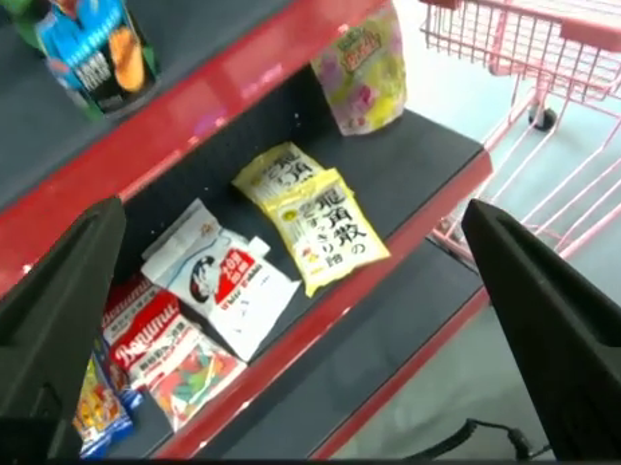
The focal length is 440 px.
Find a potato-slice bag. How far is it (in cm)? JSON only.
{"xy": [327, 233], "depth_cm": 67.8}
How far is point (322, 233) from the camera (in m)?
0.68
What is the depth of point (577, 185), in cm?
118.2
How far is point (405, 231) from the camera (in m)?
0.69
